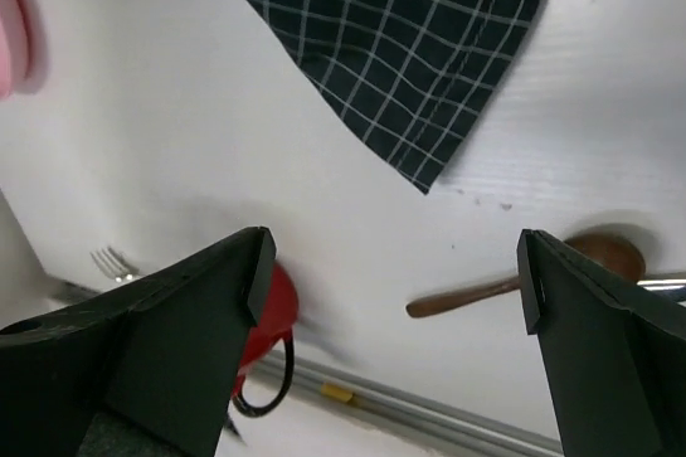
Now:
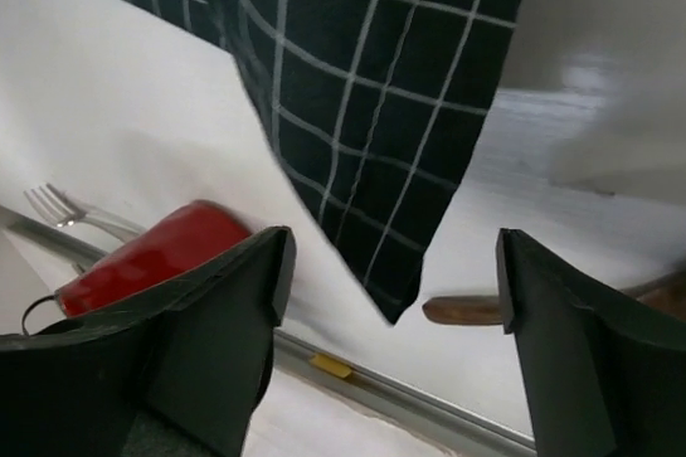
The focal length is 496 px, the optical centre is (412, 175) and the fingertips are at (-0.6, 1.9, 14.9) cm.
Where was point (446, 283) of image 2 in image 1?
[425, 285]
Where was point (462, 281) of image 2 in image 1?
[443, 280]
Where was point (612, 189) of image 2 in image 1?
[510, 203]
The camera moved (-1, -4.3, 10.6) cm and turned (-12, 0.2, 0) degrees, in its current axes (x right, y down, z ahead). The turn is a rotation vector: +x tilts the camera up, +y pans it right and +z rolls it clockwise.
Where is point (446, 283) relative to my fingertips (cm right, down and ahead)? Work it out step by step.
In image 1: (425, 285)
Lens distortion: small
Without the rotation = (425, 285) rotated by (12, -0.2, 0) degrees = (423, 179)
Parallax in y = 179 - 283 = -104 px
Pixels from centre = 179 - 175 = 4 px
Depth = (focal length × move down - pixels from centre × move ahead) / parallax = (496 × (-4.3) - 4 × 10.6) / (-104) = (-2132.8 - 42.4) / (-104) = -2175.2 / (-104) = 20.9 cm
Right of the camera = (x - centre x) × depth / focal length = (446 - 412) × 20.9 / 496 = 1.4 cm
Down from the camera = (y - centre y) × depth / focal length = (283 - 175) × 20.9 / 496 = 4.6 cm
From the fingertips = (right, down, depth) - fingertips = (1.4, 4.6, 20.9) - (-0.6, 1.9, 14.9) = (2.0, 2.7, 6.0) cm
Between the fingers? no
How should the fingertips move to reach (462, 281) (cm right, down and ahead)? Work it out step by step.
In image 1: (443, 280)
Lens distortion: small
Without the rotation = (443, 280) rotated by (12, -0.2, 0) degrees = (441, 175)
Parallax in y = 175 - 281 = -106 px
Pixels from centre = 175 - 175 = 0 px
Depth = (focal length × move down - pixels from centre × move ahead) / parallax = (496 × (-4.3) - 0 × 10.6) / (-106) = (-2132.8 - 0) / (-106) = -2132.8 / (-106) = 20.1 cm
Right of the camera = (x - centre x) × depth / focal length = (462 - 412) × 20.1 / 496 = 2.0 cm
Down from the camera = (y - centre y) × depth / focal length = (281 - 175) × 20.1 / 496 = 4.3 cm
From the fingertips = (right, down, depth) - fingertips = (2.0, 4.3, 20.1) - (-0.6, 1.9, 14.9) = (2.6, 2.4, 5.2) cm
Between the fingers? no
